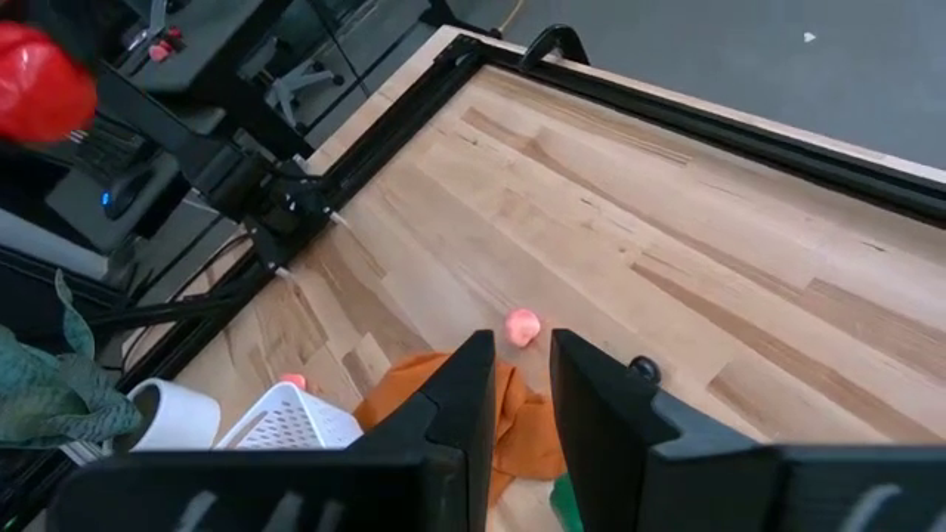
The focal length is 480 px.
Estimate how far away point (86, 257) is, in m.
2.825
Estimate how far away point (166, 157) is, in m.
0.969
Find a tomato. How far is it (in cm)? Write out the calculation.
Location: (37, 80)
Edge pixels: (48, 34), (48, 141)
Apparent span = 141 − 34 = 107 px
Actual span ≈ 5.3 cm
Distance = focal length × actual span ÷ apparent span = 480 × 5.3 ÷ 107 = 23.8 cm
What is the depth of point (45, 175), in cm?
265.4
